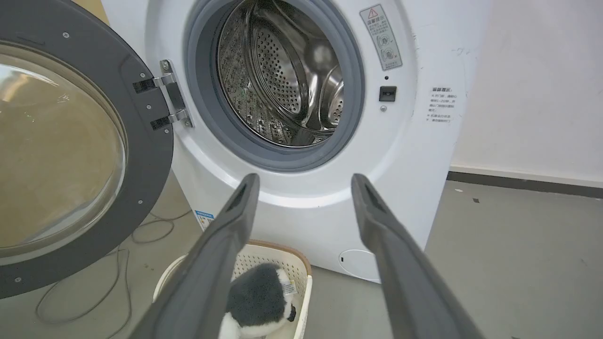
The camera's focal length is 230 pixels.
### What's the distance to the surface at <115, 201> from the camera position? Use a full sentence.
From the lens, the surface at <115, 201> is about 42.2 cm away.

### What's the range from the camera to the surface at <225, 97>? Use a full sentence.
From the lens, the surface at <225, 97> is about 52.8 cm away.

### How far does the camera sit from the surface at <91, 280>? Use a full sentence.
The surface at <91, 280> has a depth from the camera of 67.8 cm.

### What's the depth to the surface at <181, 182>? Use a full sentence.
The surface at <181, 182> lies at roughly 63.0 cm from the camera.

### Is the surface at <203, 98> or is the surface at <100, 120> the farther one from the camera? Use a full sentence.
Between the surface at <203, 98> and the surface at <100, 120>, the one lying at greater depth is the surface at <203, 98>.

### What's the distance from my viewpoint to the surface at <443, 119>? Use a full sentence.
Seen from the camera, the surface at <443, 119> lies at a depth of 30.6 cm.

